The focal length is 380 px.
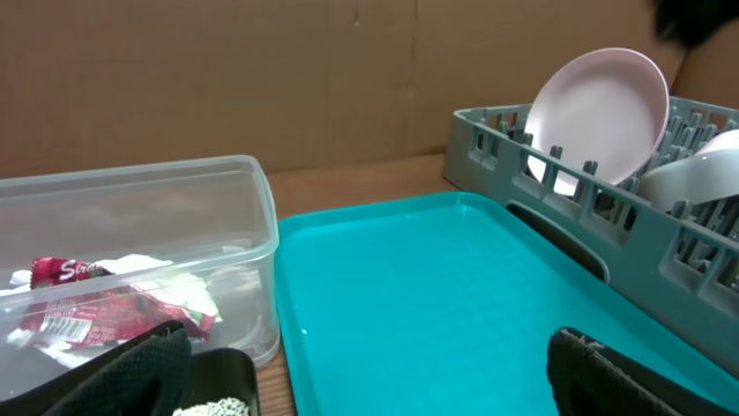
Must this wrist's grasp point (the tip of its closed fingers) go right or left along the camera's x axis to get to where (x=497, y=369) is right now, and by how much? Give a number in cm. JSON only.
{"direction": "right", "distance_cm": 10.0}

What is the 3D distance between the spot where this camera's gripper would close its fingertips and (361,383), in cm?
20.7

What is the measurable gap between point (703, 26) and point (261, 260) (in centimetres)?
35.9

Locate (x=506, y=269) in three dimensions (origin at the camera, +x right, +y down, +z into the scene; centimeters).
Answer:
(14.5, 6.5, 39.9)

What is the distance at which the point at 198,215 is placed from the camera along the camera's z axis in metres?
0.396

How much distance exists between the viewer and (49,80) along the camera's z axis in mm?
457

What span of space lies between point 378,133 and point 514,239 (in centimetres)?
29.8

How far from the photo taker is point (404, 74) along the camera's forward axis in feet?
1.997

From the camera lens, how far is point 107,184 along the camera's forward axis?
353mm

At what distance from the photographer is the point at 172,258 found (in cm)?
40.0

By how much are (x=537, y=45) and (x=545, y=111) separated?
0.206 meters

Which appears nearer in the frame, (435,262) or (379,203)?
(435,262)

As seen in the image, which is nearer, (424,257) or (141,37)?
(424,257)

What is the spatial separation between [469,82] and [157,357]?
0.666 metres

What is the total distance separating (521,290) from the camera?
372mm

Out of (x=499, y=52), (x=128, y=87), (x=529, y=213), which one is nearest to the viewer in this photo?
(x=529, y=213)

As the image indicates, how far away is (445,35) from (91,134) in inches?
21.13

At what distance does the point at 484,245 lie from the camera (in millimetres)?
437

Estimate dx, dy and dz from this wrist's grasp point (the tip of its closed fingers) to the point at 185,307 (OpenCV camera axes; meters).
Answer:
(-0.121, 0.031, 0.151)

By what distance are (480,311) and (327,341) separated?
14.3cm

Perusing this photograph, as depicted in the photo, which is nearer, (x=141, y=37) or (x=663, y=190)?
(x=663, y=190)

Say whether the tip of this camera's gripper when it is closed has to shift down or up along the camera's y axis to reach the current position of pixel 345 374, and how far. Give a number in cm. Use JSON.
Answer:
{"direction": "down", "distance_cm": 9.2}

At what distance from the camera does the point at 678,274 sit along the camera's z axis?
312 millimetres

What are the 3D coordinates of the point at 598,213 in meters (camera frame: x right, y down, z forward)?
(0.234, 0.004, 0.382)

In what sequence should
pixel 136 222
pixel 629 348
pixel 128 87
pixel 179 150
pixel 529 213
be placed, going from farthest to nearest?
pixel 179 150 > pixel 128 87 > pixel 529 213 > pixel 136 222 > pixel 629 348

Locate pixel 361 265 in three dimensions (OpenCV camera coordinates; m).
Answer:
(-0.009, 0.060, 0.403)

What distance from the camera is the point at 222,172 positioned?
0.382 m
